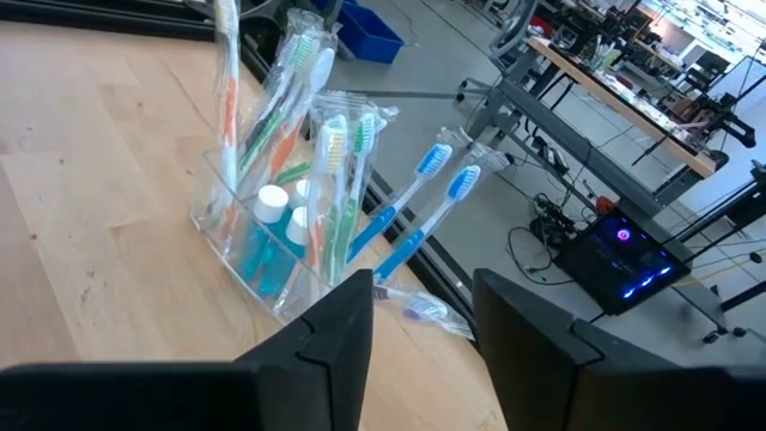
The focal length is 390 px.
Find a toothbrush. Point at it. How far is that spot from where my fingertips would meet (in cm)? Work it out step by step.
Where the fingertips would meet: at (422, 284), depth ≈ 10.9 cm
Toothbrush: at (467, 178), depth ≈ 27.3 cm
Ahead = object depth − fingertip depth = 27.3 − 10.9 = 16.4 cm
Right of the fingertips ≈ 4.7 cm
Down from the fingertips ≈ -4.6 cm
Straight-line distance = √(ahead² + right² + down²) = √(16.4² + 4.7² + (-4.6)²) = 17.7 cm
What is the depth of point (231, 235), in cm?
33.4
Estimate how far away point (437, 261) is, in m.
0.44
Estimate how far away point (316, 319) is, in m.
0.07
